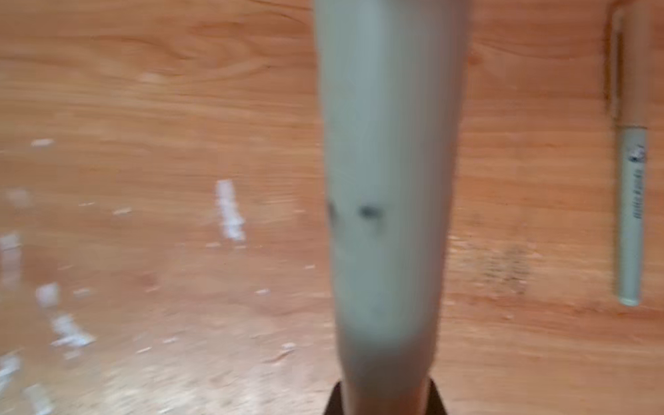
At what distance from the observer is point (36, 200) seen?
230 mm

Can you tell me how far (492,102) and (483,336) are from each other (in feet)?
0.354

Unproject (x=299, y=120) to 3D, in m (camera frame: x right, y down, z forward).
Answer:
(-0.015, -0.040, 0.216)

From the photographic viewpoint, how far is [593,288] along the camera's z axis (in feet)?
0.708

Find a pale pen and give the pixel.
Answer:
[393,89]

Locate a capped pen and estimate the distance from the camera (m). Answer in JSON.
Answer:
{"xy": [630, 152], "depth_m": 0.195}

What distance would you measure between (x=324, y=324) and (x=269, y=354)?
0.096ft

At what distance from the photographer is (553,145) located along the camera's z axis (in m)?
0.208

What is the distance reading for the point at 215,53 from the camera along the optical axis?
0.704ft

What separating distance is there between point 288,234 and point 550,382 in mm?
147

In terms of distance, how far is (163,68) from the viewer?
0.217 metres

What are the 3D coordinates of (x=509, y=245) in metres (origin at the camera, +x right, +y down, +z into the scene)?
(0.088, 0.017, 0.216)

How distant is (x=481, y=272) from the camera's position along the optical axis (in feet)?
0.719

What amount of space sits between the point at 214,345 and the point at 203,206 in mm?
63

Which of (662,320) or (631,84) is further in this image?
(662,320)

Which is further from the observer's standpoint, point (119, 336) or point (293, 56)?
point (119, 336)

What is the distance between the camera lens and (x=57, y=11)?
21.8cm

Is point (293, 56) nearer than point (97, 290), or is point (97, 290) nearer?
point (293, 56)

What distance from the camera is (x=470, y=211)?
215mm
